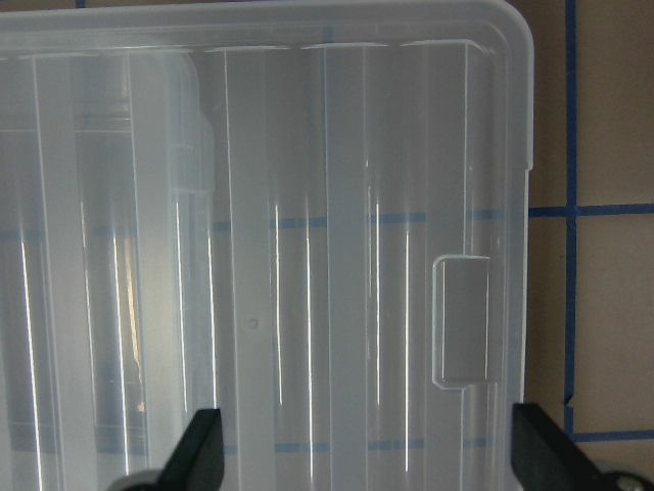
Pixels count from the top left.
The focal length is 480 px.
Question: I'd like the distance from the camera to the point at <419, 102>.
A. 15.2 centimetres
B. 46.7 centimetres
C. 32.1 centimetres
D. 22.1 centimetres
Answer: B

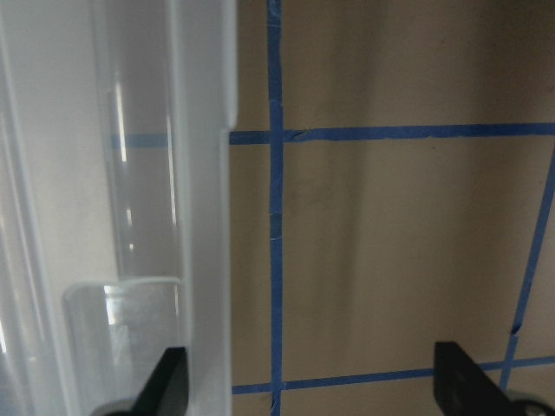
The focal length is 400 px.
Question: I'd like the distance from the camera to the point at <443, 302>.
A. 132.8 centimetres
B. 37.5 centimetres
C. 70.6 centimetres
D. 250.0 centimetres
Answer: B

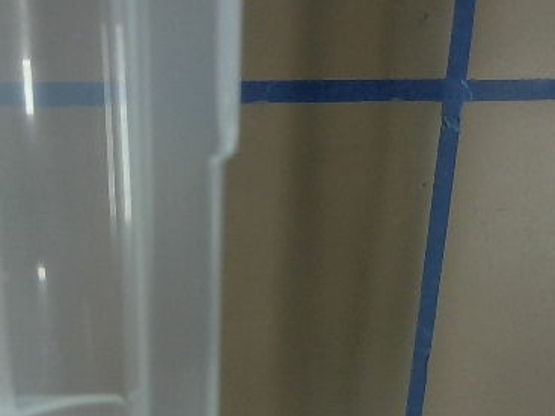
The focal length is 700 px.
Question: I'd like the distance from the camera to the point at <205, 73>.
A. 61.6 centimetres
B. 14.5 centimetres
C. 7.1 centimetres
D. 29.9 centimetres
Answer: D

